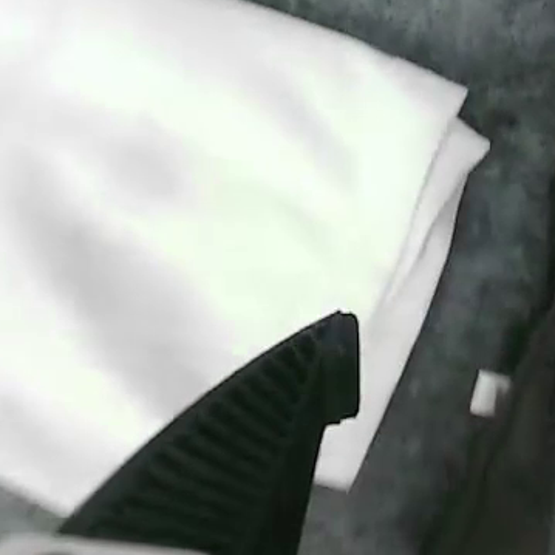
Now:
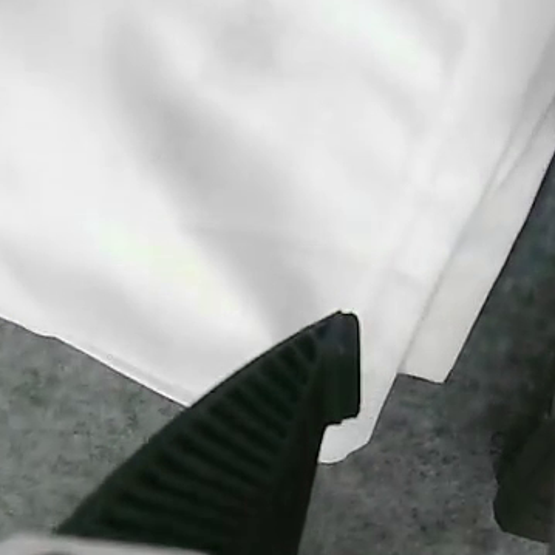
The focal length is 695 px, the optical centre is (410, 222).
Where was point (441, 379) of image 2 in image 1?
[354, 482]
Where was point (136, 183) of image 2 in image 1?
[37, 304]
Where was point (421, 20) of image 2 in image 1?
[312, 147]
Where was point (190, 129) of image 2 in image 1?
[91, 251]
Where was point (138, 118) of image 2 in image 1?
[37, 242]
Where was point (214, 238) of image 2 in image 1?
[118, 355]
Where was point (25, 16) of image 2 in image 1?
out of view
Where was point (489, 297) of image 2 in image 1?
[396, 400]
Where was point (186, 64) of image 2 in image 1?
[84, 190]
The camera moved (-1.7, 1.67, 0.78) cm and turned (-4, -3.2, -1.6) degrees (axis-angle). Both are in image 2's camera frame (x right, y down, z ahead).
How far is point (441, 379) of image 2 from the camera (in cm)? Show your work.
Same point in image 1: (354, 482)
Lens distortion: small
Without the rotation = (354, 482) rotated by (4, 3.2, 1.6) degrees = (387, 426)
Disparity in x = 387 - 441 = -54 px
Pixels from centre = 387 - 410 = -23 px
Depth = (focal length × move right - pixels from centre × move ahead) / disparity = (695 × (-1.7) - (-23) × 0.78) / (-54) = (-1181.5 - (-17.94)) / (-54) = -1163.56 / (-54) = 21.5 cm
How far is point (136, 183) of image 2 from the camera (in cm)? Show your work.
Same point in image 1: (37, 304)
Lens distortion: small
Without the rotation = (37, 304) rotated by (4, 3.2, 1.6) degrees = (86, 244)
Disparity in y = 244 - 183 = 61 px
Pixels from centre = 244 - 222 = 22 px
Depth = (focal length × move down - pixels from centre × move ahead) / disparity = (695 × 1.67 - 22 × 0.78) / 61 = (1160.65 - 17.16) / 61 = 1143.49 / 61 = 18.7 cm
